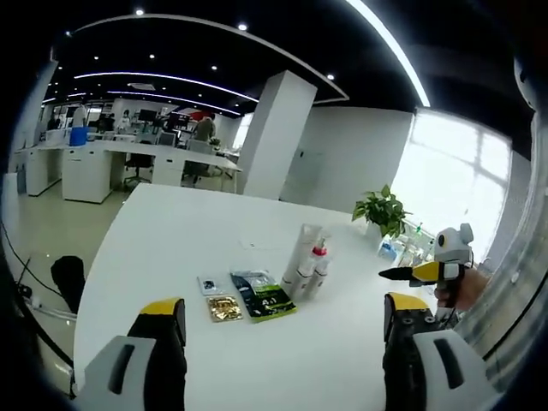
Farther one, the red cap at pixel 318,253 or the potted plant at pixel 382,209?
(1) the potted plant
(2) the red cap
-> 1
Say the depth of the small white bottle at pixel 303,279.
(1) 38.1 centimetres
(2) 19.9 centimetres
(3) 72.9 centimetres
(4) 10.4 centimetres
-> 1
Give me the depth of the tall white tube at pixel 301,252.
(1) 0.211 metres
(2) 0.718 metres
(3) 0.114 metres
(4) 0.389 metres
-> 4
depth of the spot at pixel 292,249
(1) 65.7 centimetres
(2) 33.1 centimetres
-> 1
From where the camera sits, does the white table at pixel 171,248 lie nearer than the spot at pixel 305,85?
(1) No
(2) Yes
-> 2
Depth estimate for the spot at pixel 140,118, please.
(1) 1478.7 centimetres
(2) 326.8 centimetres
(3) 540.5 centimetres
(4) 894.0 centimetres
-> 2
